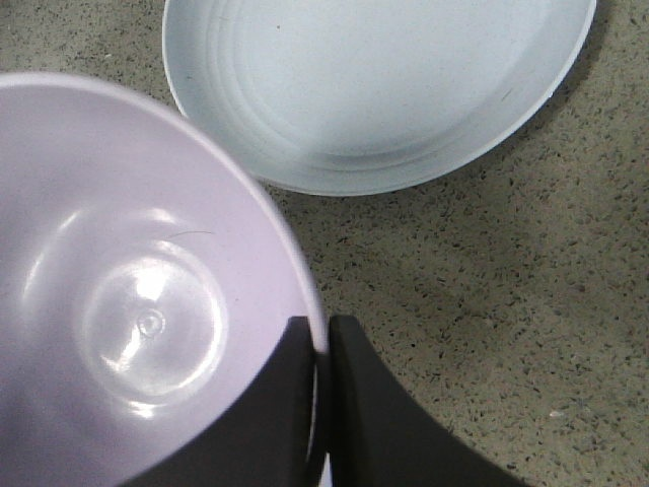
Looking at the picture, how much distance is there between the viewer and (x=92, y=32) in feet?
1.106

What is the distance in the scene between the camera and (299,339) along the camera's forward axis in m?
0.101

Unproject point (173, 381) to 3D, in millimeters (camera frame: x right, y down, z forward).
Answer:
(-46, 46, 153)

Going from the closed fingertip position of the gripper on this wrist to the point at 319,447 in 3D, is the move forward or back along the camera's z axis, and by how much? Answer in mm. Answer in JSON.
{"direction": "back", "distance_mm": 23}

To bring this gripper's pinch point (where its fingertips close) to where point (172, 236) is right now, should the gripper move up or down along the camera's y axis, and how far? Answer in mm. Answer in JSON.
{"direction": "up", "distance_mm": 28}

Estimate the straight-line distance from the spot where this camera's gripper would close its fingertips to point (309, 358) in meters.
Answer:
0.026

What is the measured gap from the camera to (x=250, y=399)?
0.080 m

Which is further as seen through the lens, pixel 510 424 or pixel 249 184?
pixel 510 424

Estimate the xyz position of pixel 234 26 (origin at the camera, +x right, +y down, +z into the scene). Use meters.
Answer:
(-0.053, -0.119, 0.294)

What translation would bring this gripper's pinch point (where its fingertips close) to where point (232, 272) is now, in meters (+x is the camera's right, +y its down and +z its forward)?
(-0.027, -0.017, 0.026)

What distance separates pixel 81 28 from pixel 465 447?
0.368 meters

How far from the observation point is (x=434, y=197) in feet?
0.794

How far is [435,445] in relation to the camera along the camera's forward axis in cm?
6.8

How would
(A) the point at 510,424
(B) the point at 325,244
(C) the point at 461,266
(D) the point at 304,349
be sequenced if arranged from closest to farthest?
(D) the point at 304,349, (A) the point at 510,424, (C) the point at 461,266, (B) the point at 325,244

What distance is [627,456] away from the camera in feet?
0.635

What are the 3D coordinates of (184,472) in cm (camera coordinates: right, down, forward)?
(-1.7, 2.8, 5.9)

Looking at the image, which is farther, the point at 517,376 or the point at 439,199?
the point at 439,199

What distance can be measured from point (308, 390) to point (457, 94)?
0.196m

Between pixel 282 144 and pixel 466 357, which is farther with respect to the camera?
pixel 282 144

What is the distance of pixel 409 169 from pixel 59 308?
151 mm

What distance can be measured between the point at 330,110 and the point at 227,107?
5.6 cm

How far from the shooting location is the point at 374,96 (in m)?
0.258

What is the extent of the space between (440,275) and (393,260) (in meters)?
0.023

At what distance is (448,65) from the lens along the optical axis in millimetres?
251

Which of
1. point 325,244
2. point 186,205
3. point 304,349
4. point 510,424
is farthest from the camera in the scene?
point 325,244

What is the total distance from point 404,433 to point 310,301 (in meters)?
0.039

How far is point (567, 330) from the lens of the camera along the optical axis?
211 mm
